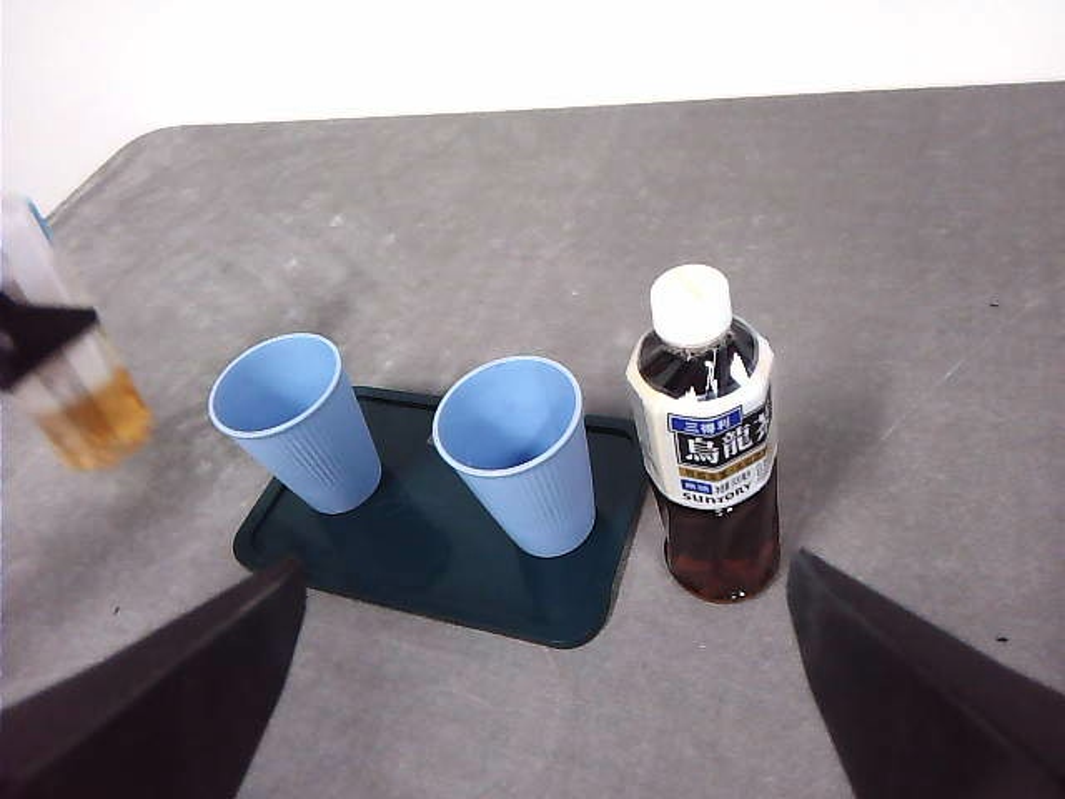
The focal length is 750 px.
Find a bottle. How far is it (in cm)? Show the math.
Position in the image: (696, 373)
Endpoints: (640, 436), (775, 431)
Size in the image = sqrt((775 - 640)^2 + (436 - 431)^2) = 135 px
True size: about 5.8 cm
Distance from the camera = focal length * true size / size in the image = 750 * 5.8 / 135 = 32.2 cm
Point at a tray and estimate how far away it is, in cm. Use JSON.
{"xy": [420, 550], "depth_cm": 48.1}
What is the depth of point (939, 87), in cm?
67.8
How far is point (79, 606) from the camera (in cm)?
51.6
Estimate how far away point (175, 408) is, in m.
0.63
